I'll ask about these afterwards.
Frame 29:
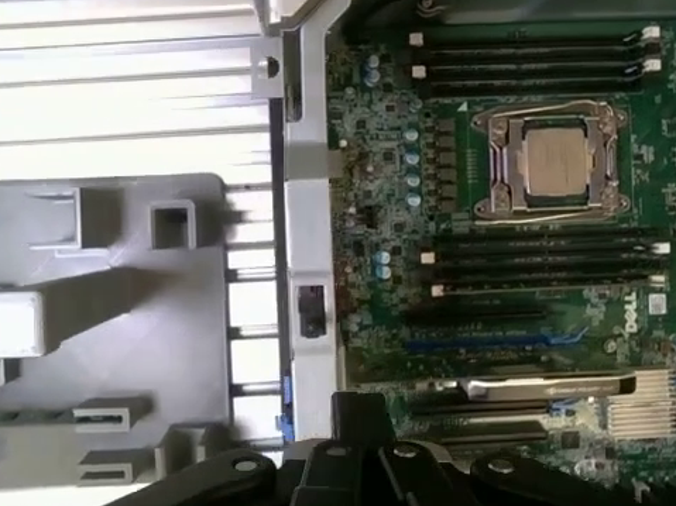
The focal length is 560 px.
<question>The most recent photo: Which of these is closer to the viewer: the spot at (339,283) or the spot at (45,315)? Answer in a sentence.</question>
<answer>The spot at (45,315) is in front.</answer>
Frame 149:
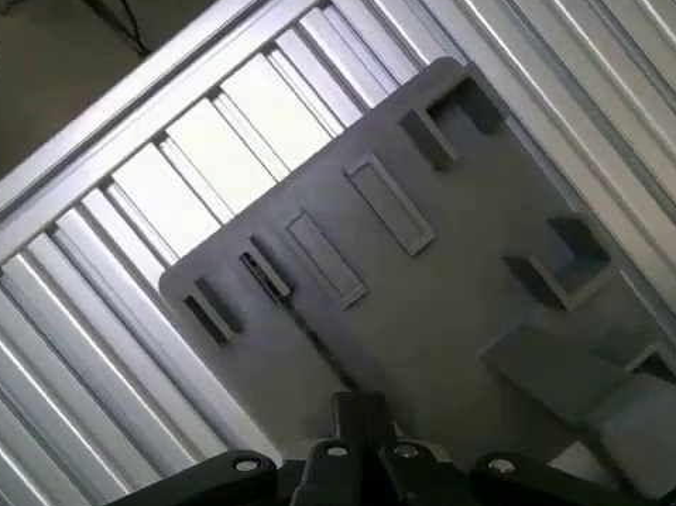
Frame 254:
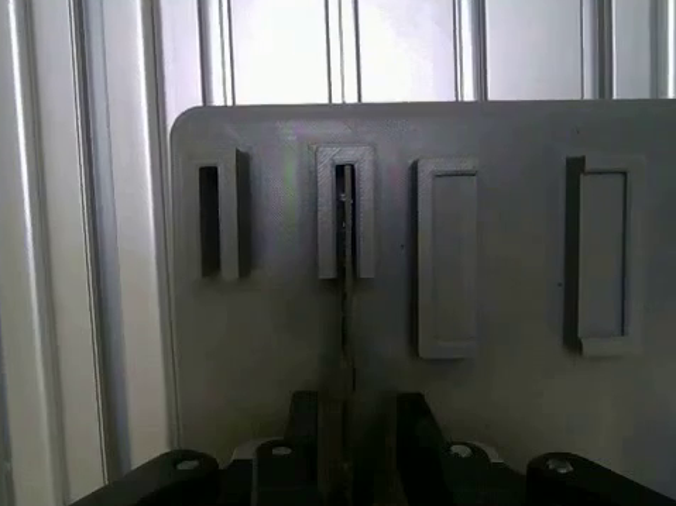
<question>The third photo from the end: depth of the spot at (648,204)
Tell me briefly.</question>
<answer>14.4 inches from the camera.</answer>
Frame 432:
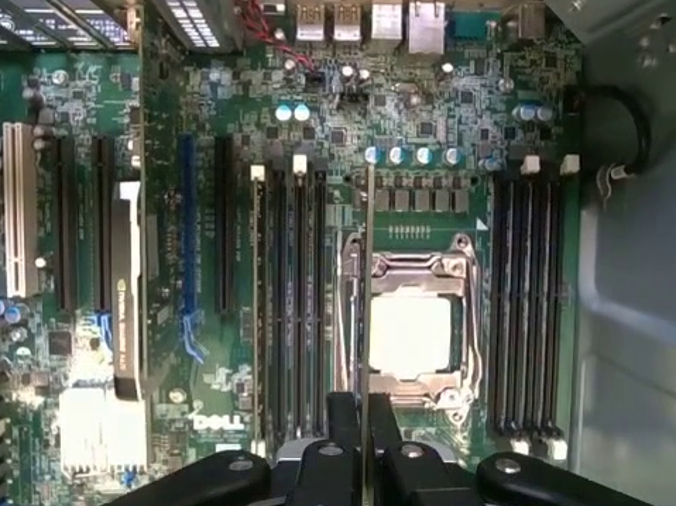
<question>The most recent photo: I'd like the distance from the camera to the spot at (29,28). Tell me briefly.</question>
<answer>Depth: 9.4 inches.</answer>
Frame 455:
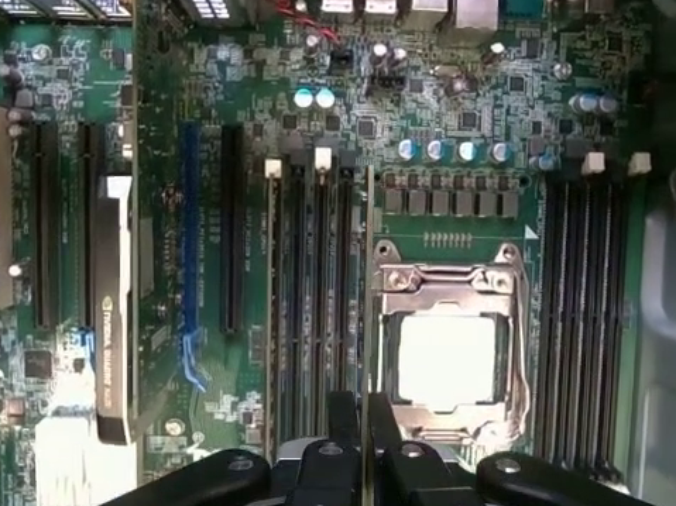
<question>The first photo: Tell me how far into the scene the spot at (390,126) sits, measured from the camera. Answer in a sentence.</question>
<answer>It's about 14.0 inches away.</answer>
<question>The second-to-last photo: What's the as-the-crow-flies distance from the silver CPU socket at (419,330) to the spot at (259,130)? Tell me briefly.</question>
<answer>Straight line: 5.2 inches.</answer>
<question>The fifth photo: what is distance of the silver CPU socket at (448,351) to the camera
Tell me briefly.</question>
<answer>Roughly 9.8 inches from the viewpoint.</answer>
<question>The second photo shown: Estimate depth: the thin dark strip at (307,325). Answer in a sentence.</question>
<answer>The camera is 12.0 inches from the thin dark strip at (307,325).</answer>
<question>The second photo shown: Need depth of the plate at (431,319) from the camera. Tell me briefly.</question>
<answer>Looks like 12.2 inches.</answer>
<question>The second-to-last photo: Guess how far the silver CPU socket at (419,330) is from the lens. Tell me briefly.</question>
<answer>About 11.4 inches from the camera.</answer>
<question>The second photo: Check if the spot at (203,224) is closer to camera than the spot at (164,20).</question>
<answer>Yes</answer>
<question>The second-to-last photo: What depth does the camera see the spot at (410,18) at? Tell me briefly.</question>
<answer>Depth: 10.0 inches.</answer>
